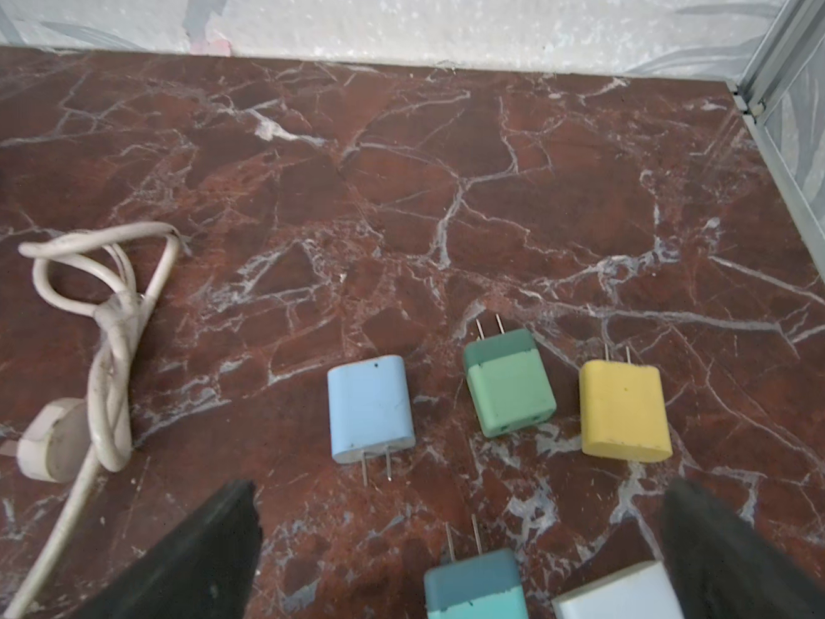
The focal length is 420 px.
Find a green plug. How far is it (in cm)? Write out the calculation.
Location: (509, 384)
Endpoints: (468, 385), (542, 362)
Size in pixels = sqrt((542 - 468)^2 + (385 - 362)^2) = 77 px
Real size: about 4.3 cm
Depth = focal length * real size / size in pixels = 420 * 4.3 / 77 = 23.5 cm
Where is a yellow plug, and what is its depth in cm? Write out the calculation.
Location: (623, 412)
Endpoints: (580, 413), (665, 409)
Size in pixels = sqrt((665 - 580)^2 + (413 - 409)^2) = 85 px
Real size: about 4.4 cm
Depth = focal length * real size / size in pixels = 420 * 4.4 / 85 = 21.7 cm
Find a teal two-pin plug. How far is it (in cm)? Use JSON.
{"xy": [474, 590], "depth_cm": 18.1}
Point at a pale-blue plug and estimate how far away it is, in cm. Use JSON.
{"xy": [370, 407], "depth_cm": 22.1}
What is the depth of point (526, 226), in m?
0.322
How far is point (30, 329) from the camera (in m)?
0.268
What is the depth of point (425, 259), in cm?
30.4
